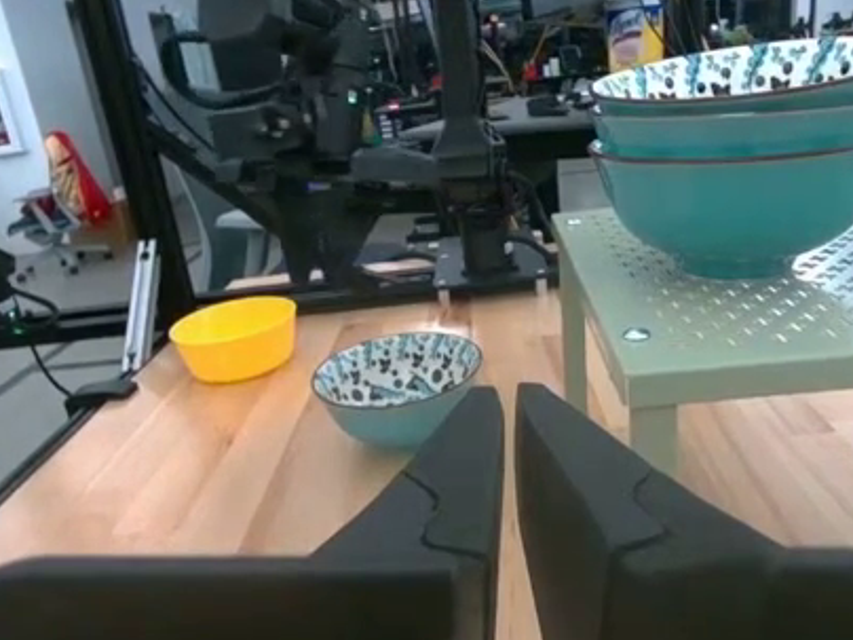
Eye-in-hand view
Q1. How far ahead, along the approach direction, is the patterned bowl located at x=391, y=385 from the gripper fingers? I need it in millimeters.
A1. 369

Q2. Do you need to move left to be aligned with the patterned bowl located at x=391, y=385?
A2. Yes.

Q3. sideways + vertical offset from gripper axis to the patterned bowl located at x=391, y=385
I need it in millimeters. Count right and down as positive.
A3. (-52, 192)

